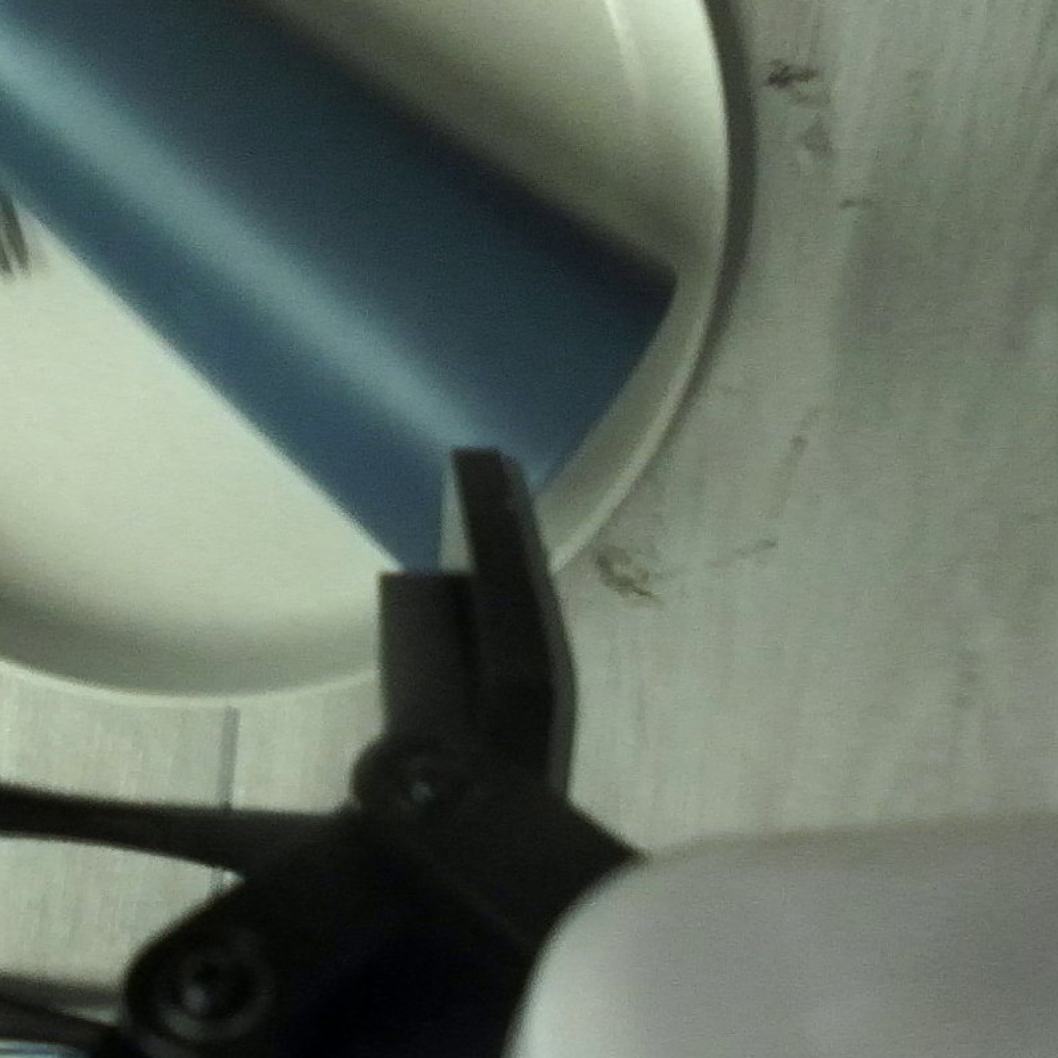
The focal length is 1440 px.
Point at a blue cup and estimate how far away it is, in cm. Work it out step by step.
Position in the image: (411, 319)
Endpoints: (177, 351), (367, 83)
Apparent size = sqrt((367 - 177)**2 + (351 - 83)**2) = 329 px
True size ~ 6.8 cm
Depth = focal length * true size / apparent size = 1440 * 6.8 / 329 = 29.8 cm
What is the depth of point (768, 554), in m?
0.389
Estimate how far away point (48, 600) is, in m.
0.353
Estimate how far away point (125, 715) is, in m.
0.360
